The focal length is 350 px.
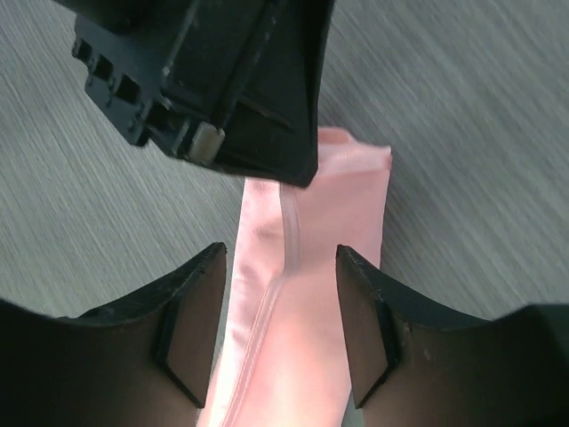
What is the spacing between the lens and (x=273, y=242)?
0.628ft

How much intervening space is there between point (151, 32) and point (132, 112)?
21mm

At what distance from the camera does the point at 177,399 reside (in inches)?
3.25

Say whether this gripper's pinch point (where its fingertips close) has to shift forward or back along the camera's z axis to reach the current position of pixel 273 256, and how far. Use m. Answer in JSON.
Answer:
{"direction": "forward", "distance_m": 0.044}

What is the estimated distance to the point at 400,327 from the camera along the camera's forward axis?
0.066 metres

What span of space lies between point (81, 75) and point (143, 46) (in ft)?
0.712

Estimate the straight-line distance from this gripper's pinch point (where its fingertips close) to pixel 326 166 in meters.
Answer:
0.057

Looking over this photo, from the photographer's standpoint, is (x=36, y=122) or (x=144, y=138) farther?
(x=36, y=122)

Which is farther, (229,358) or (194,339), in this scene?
(229,358)

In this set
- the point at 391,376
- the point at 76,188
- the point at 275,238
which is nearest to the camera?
the point at 391,376

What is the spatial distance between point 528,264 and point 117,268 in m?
0.258

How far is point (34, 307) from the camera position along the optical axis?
24.6cm

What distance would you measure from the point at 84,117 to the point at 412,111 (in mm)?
228

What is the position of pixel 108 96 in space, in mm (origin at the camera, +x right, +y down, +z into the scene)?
(-52, -34, 101)

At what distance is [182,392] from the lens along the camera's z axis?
3.42 inches

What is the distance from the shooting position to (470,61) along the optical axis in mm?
211

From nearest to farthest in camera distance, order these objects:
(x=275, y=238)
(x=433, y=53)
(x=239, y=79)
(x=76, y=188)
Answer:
1. (x=239, y=79)
2. (x=275, y=238)
3. (x=433, y=53)
4. (x=76, y=188)

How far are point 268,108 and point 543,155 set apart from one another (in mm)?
175

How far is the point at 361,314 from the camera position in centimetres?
9.6

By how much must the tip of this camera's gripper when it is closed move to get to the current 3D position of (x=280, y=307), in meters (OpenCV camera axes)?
(0.000, 0.035, 0.047)

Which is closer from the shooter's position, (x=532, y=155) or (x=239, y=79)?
(x=239, y=79)

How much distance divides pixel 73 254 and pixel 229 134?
190mm

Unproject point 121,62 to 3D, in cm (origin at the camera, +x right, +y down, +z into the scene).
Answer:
(-4.2, -3.9, 8.9)

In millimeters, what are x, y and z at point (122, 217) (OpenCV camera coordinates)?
(-113, 3, 240)

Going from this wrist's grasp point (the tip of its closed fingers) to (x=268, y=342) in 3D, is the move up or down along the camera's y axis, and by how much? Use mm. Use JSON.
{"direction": "down", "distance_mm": 55}

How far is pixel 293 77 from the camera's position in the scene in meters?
0.126

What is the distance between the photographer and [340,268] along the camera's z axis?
0.131 m
